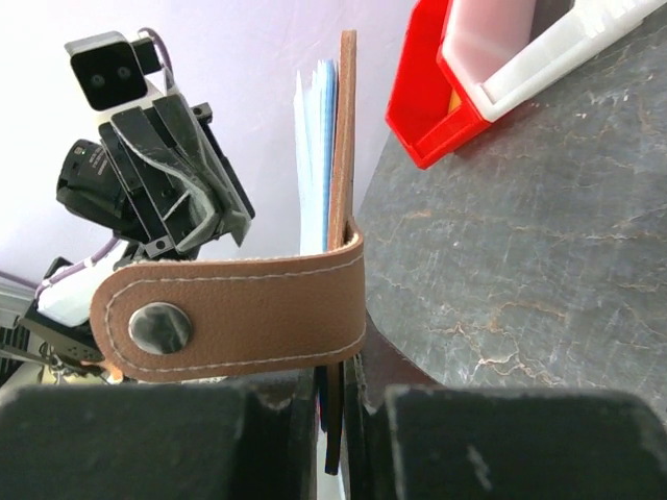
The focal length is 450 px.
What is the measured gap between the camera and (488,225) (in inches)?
14.30

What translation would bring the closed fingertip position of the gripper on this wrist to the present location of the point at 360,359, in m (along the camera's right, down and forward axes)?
(0.006, 0.005, -0.060)

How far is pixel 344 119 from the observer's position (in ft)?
0.311

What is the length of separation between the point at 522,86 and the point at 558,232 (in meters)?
0.107

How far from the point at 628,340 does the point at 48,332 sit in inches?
23.73

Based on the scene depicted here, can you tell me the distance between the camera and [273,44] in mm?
734

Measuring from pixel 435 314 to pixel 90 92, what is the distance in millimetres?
321

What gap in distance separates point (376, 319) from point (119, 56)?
14.63 inches

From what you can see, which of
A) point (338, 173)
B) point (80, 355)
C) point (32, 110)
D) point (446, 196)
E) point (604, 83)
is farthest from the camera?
point (32, 110)

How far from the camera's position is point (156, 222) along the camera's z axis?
1.029 ft

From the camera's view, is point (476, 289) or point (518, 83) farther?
point (476, 289)

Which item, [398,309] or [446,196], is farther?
[398,309]

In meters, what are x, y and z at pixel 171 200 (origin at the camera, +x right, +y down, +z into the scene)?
(-0.107, -0.033, 0.299)

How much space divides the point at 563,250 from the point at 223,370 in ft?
0.837

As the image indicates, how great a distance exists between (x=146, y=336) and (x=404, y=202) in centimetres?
51.5

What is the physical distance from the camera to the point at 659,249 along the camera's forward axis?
212mm

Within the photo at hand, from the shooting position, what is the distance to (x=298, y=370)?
0.268 feet

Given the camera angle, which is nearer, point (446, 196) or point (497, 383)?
point (497, 383)

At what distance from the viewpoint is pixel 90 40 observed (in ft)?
0.980

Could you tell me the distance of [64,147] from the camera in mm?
745

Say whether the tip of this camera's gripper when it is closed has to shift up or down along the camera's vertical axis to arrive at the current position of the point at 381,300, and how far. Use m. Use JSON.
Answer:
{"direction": "down", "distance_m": 0.043}

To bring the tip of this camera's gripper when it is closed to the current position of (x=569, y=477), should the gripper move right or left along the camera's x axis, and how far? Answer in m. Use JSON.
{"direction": "right", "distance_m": 0.017}

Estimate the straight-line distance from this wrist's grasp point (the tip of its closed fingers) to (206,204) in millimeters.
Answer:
133

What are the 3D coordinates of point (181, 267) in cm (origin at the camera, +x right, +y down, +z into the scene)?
(-2.4, 0.3, 7.0)

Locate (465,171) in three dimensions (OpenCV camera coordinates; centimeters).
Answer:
(12.7, -7.6, 43.2)

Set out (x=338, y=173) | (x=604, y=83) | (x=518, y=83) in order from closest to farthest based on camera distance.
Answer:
(x=338, y=173)
(x=604, y=83)
(x=518, y=83)

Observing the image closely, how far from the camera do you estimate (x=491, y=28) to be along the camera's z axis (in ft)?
1.167
